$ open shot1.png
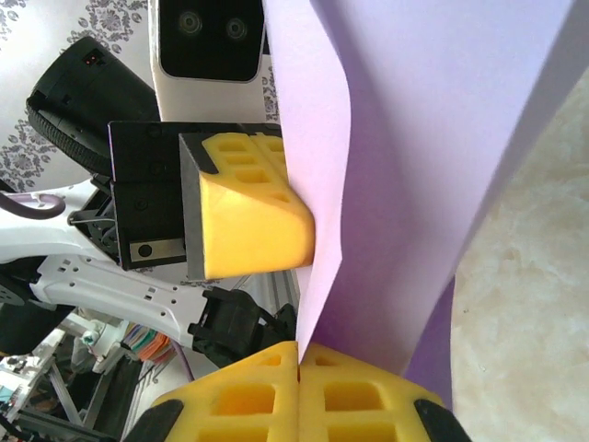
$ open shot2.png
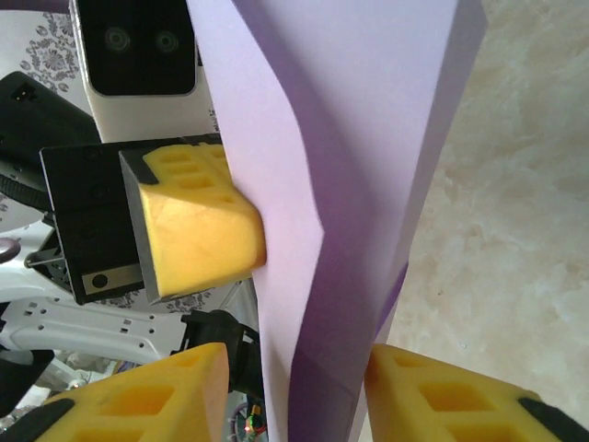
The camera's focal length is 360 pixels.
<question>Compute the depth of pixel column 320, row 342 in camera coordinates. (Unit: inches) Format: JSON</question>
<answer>{"value_in": 2.8}</answer>
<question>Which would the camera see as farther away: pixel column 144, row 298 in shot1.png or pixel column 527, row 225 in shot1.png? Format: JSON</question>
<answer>{"value": "pixel column 144, row 298 in shot1.png"}</answer>
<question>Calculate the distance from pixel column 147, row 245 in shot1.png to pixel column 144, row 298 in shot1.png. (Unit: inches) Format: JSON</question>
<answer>{"value_in": 11.6}</answer>
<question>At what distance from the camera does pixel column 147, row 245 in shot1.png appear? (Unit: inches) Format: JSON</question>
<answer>{"value_in": 6.5}</answer>
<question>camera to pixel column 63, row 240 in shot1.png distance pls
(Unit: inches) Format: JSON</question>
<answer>{"value_in": 12.1}</answer>
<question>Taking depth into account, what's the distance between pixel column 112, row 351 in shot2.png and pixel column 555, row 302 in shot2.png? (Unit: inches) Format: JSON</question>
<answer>{"value_in": 17.0}</answer>
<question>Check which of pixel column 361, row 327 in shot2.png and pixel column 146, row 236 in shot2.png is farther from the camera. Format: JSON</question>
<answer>{"value": "pixel column 146, row 236 in shot2.png"}</answer>
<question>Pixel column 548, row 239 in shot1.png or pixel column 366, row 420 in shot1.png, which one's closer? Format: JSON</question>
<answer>{"value": "pixel column 366, row 420 in shot1.png"}</answer>
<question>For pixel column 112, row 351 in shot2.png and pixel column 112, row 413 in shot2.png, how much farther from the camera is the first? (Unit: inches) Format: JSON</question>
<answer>{"value_in": 13.6}</answer>
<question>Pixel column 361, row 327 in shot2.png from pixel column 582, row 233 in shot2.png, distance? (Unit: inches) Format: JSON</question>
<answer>{"value_in": 11.4}</answer>
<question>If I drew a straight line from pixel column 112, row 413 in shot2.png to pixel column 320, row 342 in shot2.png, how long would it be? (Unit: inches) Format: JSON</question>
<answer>{"value_in": 1.5}</answer>
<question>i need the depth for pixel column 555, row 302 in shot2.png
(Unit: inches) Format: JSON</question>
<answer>{"value_in": 10.4}</answer>
